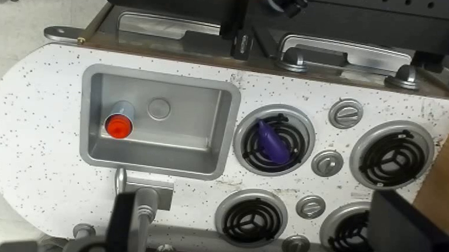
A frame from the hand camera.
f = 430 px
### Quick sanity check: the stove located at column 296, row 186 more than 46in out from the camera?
nope

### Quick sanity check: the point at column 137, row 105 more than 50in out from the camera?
nope

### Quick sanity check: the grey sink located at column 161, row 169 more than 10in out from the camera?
yep

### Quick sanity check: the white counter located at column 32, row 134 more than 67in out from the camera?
nope

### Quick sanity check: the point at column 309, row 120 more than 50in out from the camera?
nope

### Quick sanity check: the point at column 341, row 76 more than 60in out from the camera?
nope

